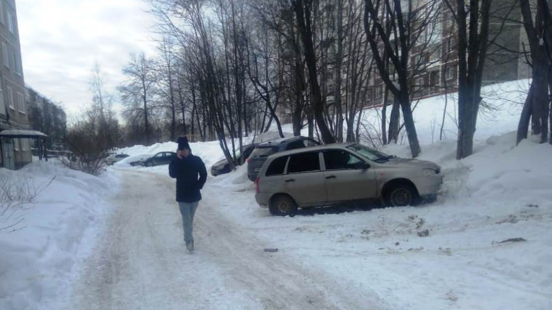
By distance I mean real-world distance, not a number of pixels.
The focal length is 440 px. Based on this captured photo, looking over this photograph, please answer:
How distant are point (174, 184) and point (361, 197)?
11.9 m

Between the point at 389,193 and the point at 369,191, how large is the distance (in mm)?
445

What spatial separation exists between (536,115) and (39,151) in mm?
29869

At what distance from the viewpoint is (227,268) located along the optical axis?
6.28 meters

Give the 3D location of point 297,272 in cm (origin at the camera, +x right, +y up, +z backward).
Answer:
(29, -159, -590)

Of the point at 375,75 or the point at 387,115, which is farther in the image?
the point at 387,115

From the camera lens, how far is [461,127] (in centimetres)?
1227

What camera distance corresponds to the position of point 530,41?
11.1 meters

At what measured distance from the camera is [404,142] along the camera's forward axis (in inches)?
974

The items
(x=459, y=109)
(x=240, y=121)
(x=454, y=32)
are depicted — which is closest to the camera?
(x=459, y=109)

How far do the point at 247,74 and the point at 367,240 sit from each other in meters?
20.5

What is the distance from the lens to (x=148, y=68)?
2901cm

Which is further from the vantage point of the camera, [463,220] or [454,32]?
[454,32]

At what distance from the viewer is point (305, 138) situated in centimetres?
1733

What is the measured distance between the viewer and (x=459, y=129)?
12.3 m

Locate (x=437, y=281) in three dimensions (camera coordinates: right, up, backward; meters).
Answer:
(1.89, -1.49, -5.14)

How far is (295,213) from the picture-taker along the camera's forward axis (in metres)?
10.5

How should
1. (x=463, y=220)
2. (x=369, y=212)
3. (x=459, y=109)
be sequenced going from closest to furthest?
(x=463, y=220)
(x=369, y=212)
(x=459, y=109)

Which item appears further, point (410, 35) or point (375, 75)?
point (375, 75)

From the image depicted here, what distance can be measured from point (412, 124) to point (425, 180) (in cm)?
454

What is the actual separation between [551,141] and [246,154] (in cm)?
1477

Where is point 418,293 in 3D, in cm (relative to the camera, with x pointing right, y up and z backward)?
(159, -154, -487)

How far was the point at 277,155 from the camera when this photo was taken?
10.8 metres
